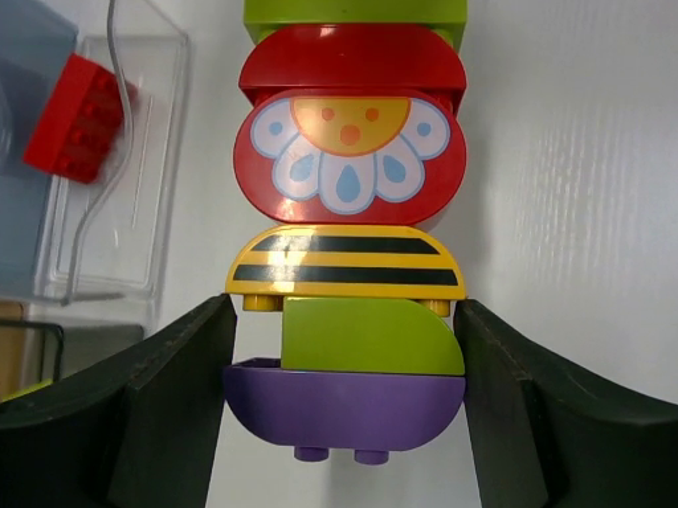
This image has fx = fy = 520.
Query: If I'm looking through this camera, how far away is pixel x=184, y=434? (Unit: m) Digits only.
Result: 0.110
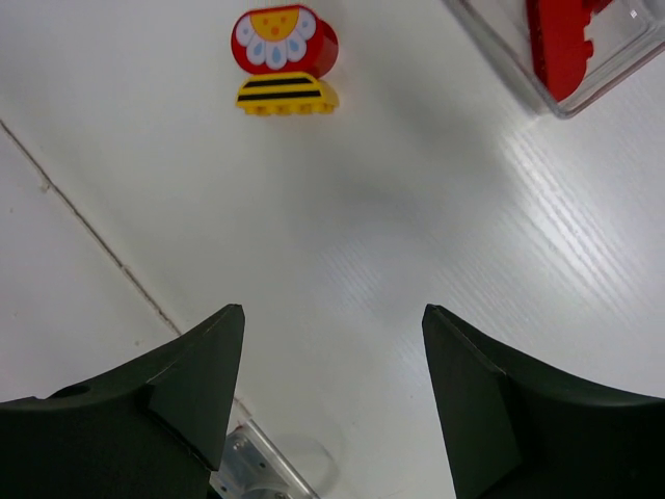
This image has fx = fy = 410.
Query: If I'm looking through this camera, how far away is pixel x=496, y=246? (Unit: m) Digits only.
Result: 0.275
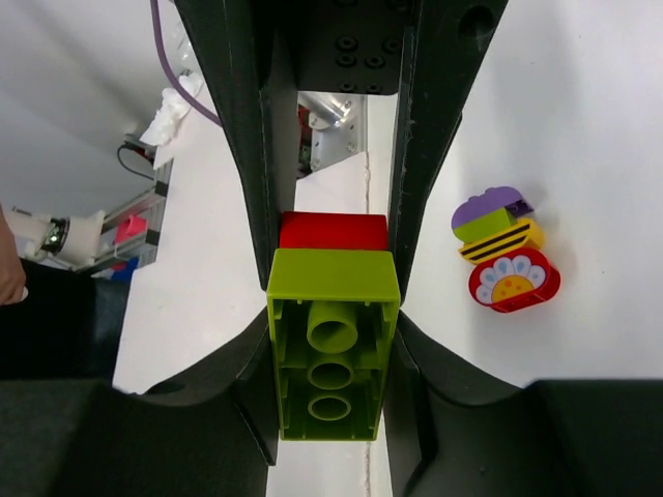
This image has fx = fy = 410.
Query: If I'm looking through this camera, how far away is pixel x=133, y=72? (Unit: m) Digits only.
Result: 1.026
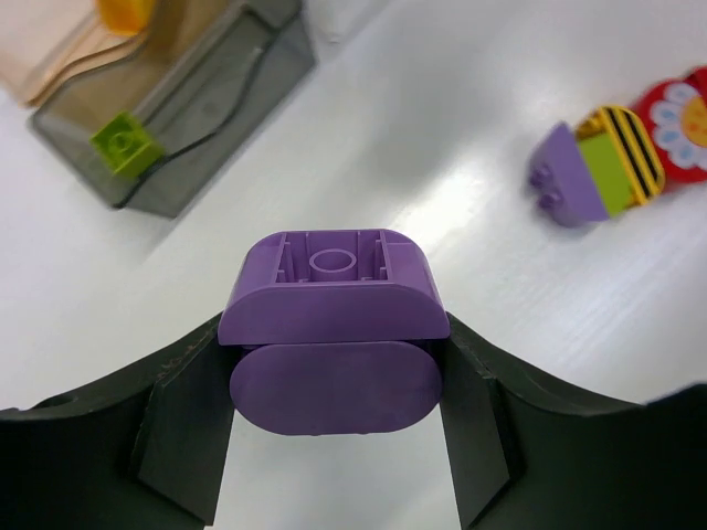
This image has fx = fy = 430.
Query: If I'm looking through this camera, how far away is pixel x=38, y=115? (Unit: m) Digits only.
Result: 0.250
